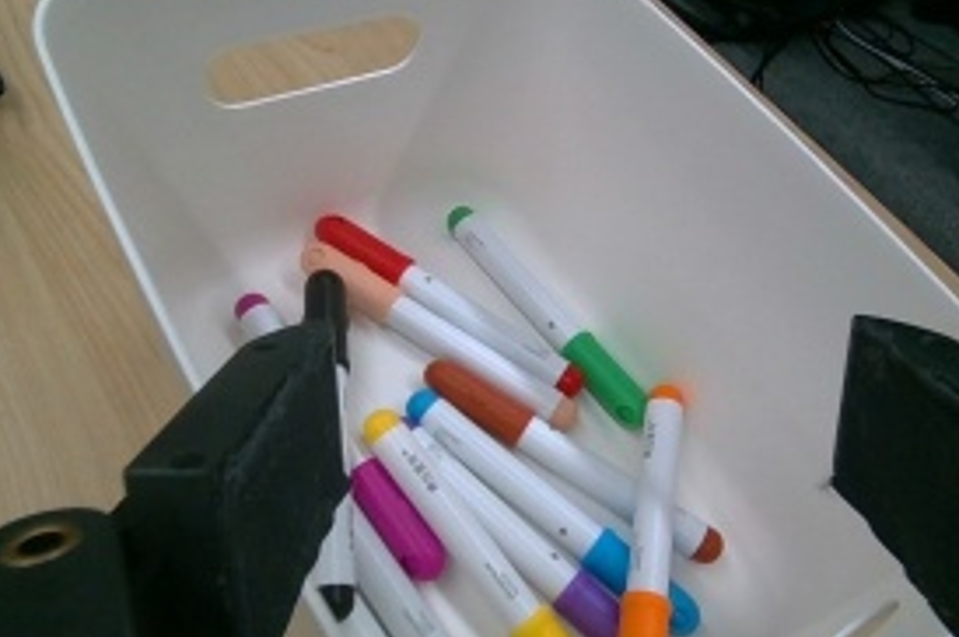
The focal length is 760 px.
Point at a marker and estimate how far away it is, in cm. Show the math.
Position in the image: (614, 390)
Endpoints: (454, 210), (643, 421)
Span in pixels = √((643 − 454)² + (421 − 210)²) = 283 px
True span ≈ 13.1 cm
Depth = focal length × true span / span in pixels = 760 × 13.1 / 283 = 35.2 cm
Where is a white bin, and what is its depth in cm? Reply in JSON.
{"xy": [558, 117], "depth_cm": 30.9}
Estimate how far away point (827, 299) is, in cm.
24.6
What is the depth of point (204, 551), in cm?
6.5
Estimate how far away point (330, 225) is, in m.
0.329
